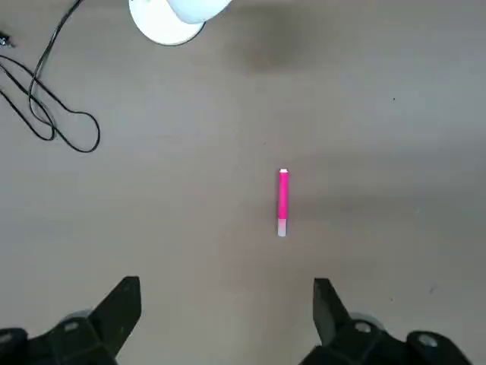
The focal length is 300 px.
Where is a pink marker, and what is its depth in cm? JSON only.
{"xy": [284, 172], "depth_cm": 56.4}
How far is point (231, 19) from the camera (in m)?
0.526
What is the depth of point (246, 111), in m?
0.552
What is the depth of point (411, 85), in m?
0.539
